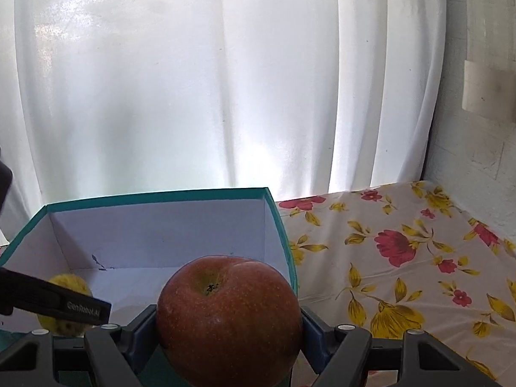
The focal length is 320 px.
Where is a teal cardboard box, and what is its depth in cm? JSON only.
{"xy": [124, 244], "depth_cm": 39.4}
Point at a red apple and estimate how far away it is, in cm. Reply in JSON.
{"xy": [228, 315], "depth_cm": 9.7}
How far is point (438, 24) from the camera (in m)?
0.358
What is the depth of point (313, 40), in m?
0.383
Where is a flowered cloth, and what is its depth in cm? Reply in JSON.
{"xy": [391, 259], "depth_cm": 39.3}
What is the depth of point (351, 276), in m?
0.372
